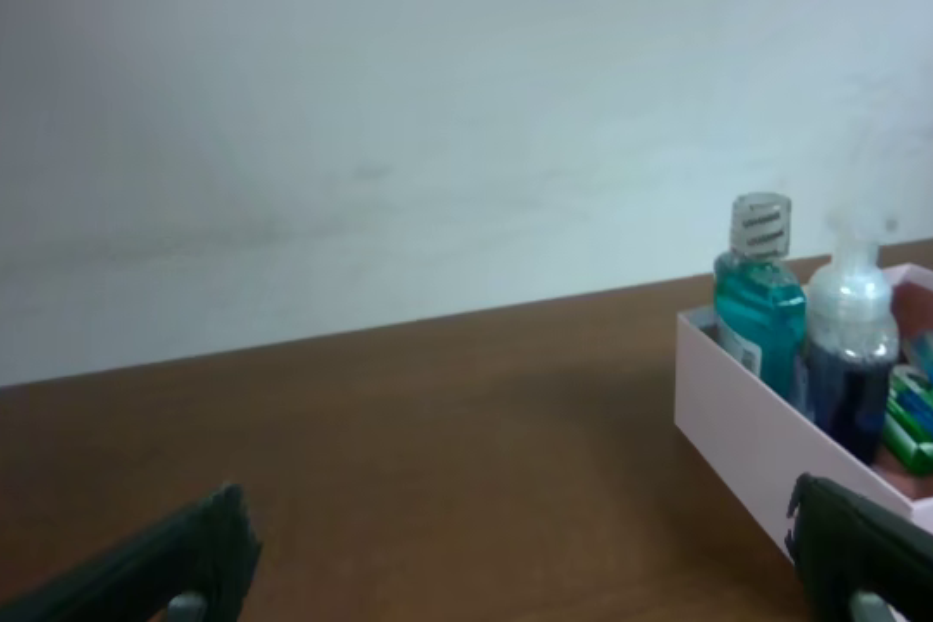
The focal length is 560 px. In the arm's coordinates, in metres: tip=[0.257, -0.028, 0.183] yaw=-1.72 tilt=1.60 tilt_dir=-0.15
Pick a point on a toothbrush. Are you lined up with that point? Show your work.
Toothbrush: at (928, 353)
Spot straight below the gripper: below the picture
Error right in the picture ≈ 0.274 m
Error up in the picture ≈ 0.280 m
Picture right, in the arm's axes = (cos(yaw), sin(yaw)) = (cos(-1.72), sin(-1.72)) = (-0.149, -0.989)
Picture up, in the arm's axes = (-sin(yaw), cos(yaw)) = (0.989, -0.149)
Move = error right × picture right + error up × picture up = 0.274 × (-0.149, -0.989) + 0.280 × (0.989, -0.149) = (0.236, -0.313) m
Goal = tip + move = (0.257, -0.028) + (0.236, -0.313) = (0.493, -0.341) m
Length of the move = √(0.236² + (-0.313)²) = 0.392 m
Lined up (within 0.02 m)? 0.392 ≥ 0.02, so no
